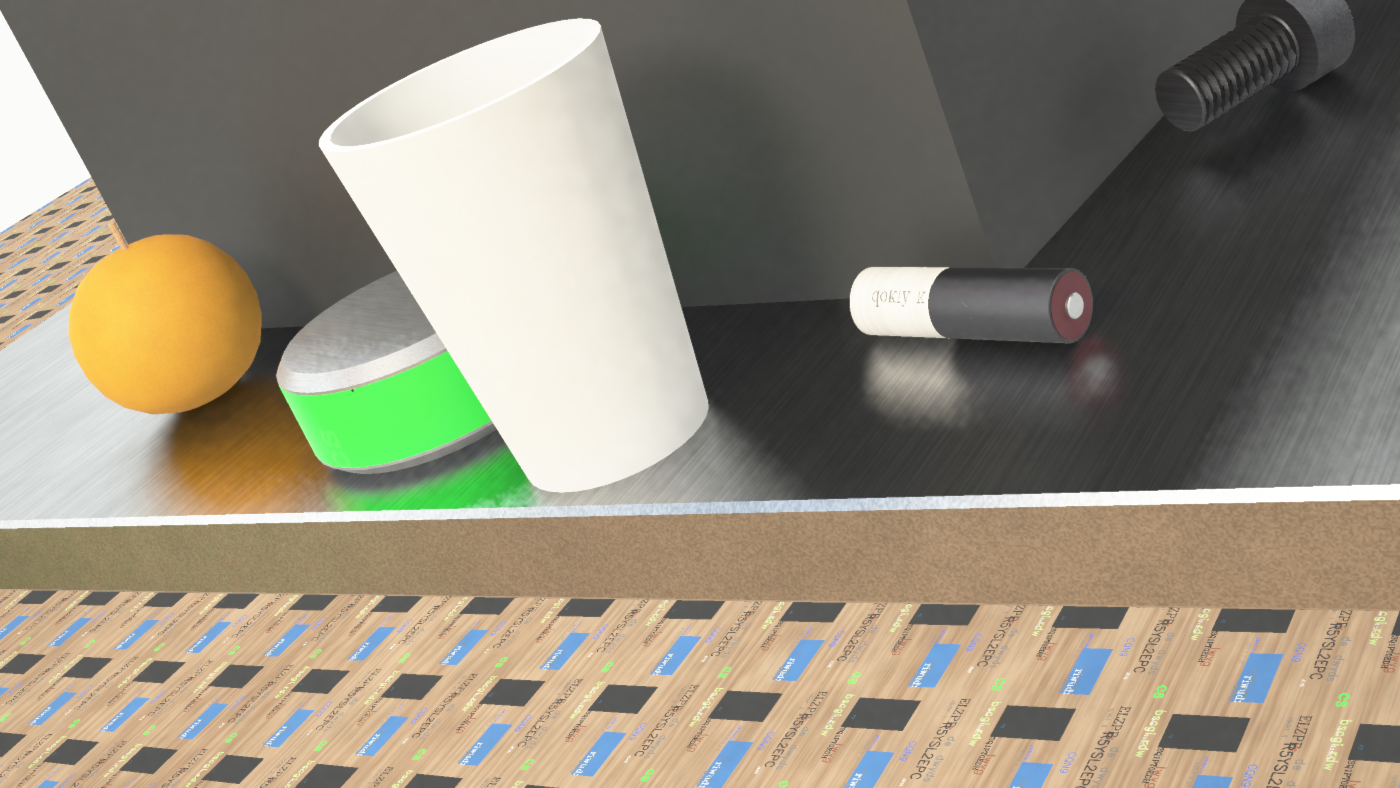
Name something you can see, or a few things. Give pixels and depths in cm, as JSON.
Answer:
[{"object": "bolt", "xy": [1257, 58], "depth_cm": 51.0}, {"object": "battery", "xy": [973, 303], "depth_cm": 44.6}]

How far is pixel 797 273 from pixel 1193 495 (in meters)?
0.183

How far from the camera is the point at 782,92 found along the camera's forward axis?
487 mm

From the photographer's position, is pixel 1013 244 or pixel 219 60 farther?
pixel 219 60

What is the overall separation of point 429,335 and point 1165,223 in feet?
0.676

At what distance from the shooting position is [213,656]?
7.472ft

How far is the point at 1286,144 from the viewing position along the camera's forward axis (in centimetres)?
49.6

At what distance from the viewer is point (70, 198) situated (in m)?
5.441

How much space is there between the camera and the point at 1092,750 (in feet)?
4.917

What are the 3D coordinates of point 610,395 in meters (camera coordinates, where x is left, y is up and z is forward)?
(0.023, 0.000, 0.453)

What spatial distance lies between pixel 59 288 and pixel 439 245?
4.280m

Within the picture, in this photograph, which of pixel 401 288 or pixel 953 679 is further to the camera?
pixel 953 679

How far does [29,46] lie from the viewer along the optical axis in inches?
27.22

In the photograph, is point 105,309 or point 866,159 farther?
point 105,309

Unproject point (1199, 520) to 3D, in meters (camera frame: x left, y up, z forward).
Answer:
(-0.101, -0.026, 0.363)

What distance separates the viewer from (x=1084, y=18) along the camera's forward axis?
1.685ft

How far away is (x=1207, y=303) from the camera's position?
1.414 feet

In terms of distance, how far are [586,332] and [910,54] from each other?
0.357 ft
